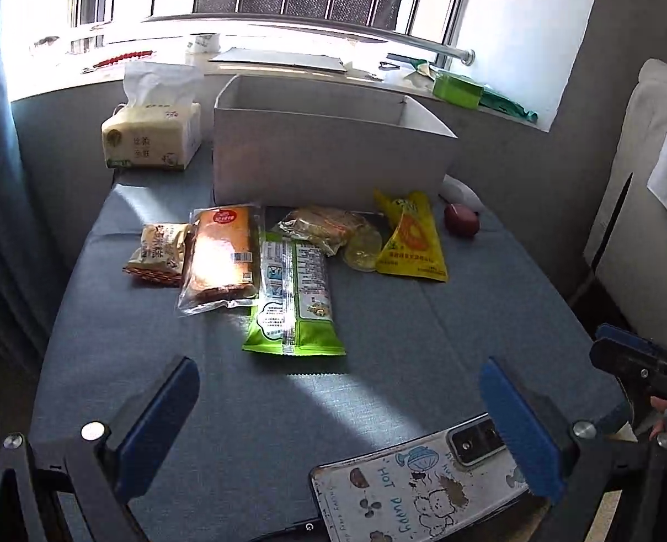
Going straight from pixel x=191, y=466 to the blue table seen at x=458, y=347 covers 0.244m.
From where the picture was taken, the blue table seen at x=458, y=347 is about 0.295m away.
From the white box seen at x=325, y=154 to the green packet seen at x=295, y=300 it is 0.175m.
The camera sees the green packet seen at x=295, y=300 at a depth of 0.282m.
